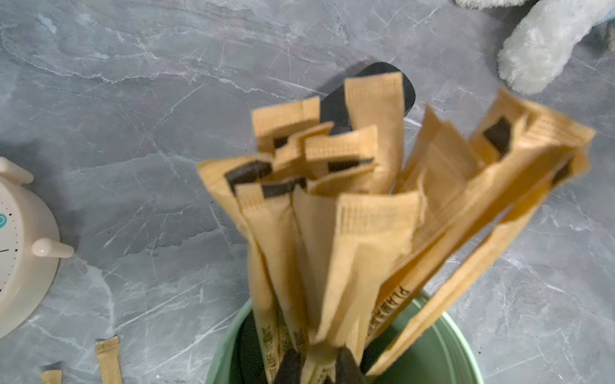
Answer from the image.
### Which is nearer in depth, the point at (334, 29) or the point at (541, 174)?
Going with the point at (541, 174).

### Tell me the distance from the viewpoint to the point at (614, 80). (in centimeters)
Maybe 38.5 centimeters.

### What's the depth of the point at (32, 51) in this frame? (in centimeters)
Depth: 29.0 centimeters.

